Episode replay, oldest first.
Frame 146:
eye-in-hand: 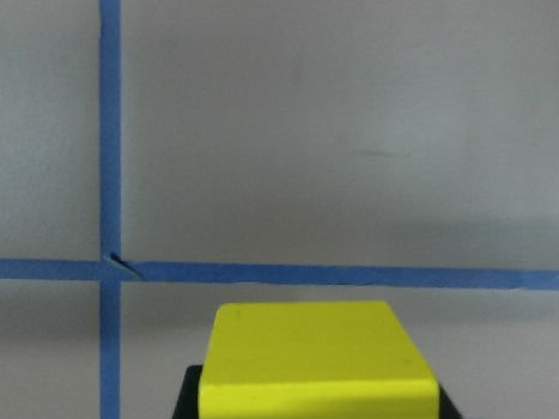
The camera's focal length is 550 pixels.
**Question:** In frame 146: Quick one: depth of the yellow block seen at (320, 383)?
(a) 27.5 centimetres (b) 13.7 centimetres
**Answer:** (b)

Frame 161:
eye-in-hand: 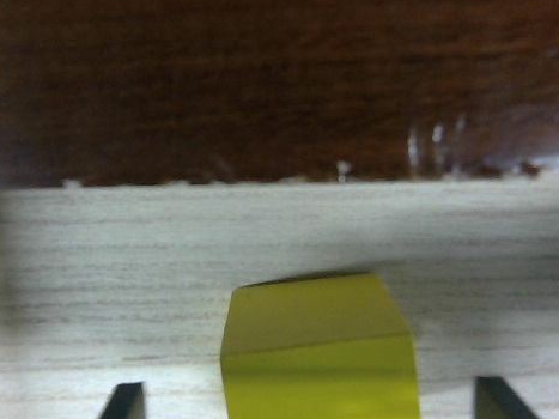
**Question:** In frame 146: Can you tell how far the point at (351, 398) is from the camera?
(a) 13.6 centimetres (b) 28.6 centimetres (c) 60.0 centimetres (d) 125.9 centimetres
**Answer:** (a)

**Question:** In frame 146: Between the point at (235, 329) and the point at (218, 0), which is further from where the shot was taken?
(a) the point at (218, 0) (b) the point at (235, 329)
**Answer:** (a)

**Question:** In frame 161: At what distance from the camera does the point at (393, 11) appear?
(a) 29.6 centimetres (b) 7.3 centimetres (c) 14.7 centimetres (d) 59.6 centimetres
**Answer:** (b)

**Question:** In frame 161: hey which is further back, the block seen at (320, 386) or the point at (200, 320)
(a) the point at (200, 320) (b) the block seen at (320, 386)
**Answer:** (a)

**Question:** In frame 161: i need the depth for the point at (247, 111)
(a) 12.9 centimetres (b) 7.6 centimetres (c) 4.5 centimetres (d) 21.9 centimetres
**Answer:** (b)

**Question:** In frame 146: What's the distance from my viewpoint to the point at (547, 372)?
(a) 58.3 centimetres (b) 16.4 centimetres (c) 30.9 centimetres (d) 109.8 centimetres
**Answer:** (c)

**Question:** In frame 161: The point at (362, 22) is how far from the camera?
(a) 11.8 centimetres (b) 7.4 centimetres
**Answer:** (b)

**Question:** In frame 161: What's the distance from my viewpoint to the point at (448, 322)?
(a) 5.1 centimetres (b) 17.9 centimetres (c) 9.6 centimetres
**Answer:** (b)

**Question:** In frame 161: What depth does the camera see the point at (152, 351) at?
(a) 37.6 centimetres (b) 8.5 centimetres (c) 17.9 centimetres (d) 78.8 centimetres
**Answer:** (c)

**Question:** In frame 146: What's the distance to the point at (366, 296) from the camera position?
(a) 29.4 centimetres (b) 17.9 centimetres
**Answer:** (a)

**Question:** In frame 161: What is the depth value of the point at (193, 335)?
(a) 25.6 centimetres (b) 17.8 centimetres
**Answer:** (b)

